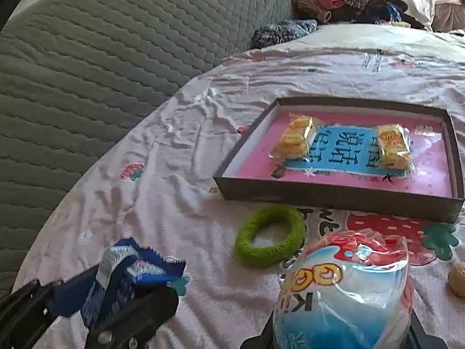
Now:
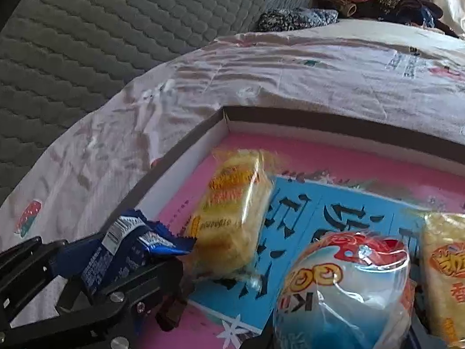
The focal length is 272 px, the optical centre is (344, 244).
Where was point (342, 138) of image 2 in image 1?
[341, 108]
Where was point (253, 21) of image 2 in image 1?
[250, 37]
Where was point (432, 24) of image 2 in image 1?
[399, 18]
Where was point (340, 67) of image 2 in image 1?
[331, 71]
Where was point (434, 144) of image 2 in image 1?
[385, 104]
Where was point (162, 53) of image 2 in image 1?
[188, 69]
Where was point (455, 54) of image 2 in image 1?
[414, 46]
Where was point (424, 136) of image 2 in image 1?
[380, 101]
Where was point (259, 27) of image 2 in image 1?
[256, 42]
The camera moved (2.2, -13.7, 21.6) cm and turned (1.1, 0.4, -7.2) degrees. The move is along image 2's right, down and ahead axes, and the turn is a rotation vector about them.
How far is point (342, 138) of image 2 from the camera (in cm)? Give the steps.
In image 1: (341, 108)
Lens distortion: too large to triangulate
Depth ~ 21.5 cm
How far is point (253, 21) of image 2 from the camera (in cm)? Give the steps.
In image 1: (250, 37)
Lens distortion: too large to triangulate
Depth ~ 70.3 cm
